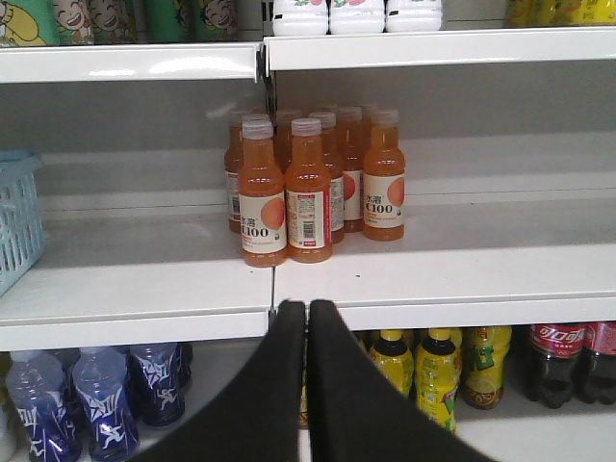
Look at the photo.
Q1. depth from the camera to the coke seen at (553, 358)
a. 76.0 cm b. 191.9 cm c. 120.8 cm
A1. a. 76.0 cm

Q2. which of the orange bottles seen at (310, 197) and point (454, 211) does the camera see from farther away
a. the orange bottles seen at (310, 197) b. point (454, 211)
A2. b. point (454, 211)

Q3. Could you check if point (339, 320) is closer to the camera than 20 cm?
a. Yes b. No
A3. a. Yes

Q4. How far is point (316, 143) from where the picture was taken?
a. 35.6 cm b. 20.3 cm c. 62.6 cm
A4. c. 62.6 cm

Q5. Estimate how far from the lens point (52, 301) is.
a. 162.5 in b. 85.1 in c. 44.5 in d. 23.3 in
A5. d. 23.3 in

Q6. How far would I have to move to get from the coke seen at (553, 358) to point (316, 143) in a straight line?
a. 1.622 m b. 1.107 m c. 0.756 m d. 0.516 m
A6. d. 0.516 m

